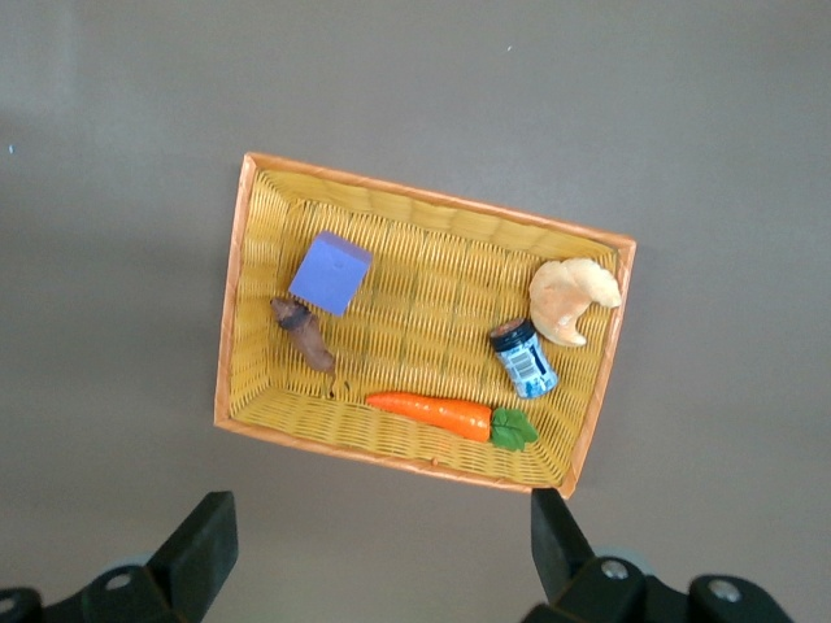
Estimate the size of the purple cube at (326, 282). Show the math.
Real size ≈ 7.1 cm
Edges: (315, 304), (347, 242)
Apparent size = √((347 − 315)² + (304 − 242)²) = 70 px
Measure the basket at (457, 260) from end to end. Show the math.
Real size ≈ 39.3 cm
Edges: (227, 289), (609, 374)
Apparent size = √((609 − 227)² + (374 − 289)²) = 391 px
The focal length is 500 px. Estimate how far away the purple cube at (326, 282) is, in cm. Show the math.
Depth = focal length × real size / apparent size = 500 × 7.1 / 70 = 50.7 cm
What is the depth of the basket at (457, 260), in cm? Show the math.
Depth = focal length × real size / apparent size = 500 × 39.3 / 391 = 50.3 cm
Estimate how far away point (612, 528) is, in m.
0.609
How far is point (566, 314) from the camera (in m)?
0.511
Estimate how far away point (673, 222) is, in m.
0.547
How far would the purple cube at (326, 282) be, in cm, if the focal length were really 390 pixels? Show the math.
Depth = focal length × real size / apparent size = 390 × 7.1 / 70 = 39.6 cm
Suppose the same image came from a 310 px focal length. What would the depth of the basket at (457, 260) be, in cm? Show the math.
Depth = focal length × real size / apparent size = 310 × 39.3 / 391 = 31.2 cm
